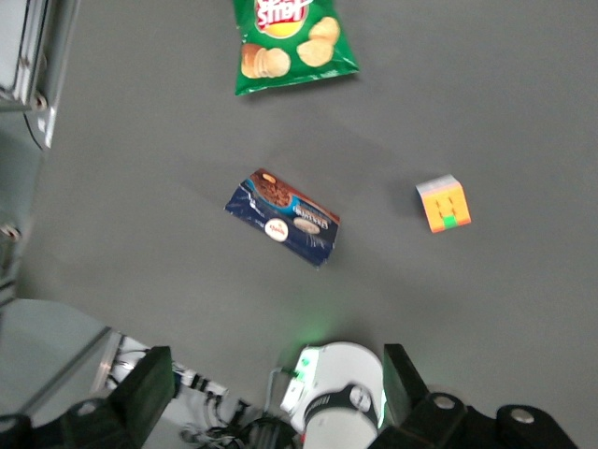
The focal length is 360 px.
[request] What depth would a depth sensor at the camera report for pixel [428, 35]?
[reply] about 18 in
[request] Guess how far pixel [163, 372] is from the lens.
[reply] about 6 in
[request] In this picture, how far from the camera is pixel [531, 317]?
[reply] about 22 in
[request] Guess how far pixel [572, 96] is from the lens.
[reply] about 18 in
